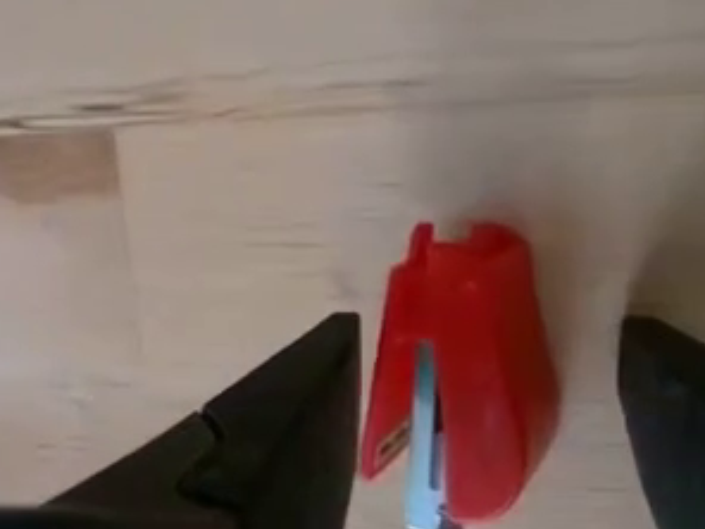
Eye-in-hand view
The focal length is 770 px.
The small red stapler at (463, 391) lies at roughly 100 mm from the camera.
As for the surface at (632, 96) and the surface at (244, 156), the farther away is the surface at (244, 156).
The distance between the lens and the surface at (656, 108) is 95 mm.
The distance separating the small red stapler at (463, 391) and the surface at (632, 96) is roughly 44 mm.
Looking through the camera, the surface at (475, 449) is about 101 mm away.
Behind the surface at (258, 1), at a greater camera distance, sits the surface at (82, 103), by 22 mm.
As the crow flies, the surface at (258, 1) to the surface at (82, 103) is 42 mm.
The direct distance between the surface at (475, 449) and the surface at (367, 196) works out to 41 mm.
